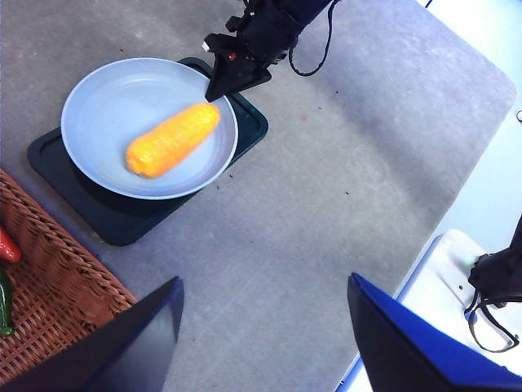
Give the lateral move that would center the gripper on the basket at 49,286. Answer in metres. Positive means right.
-0.213
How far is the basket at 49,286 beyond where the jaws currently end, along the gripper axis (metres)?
0.204
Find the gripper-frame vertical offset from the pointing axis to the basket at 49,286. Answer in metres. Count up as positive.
-0.138
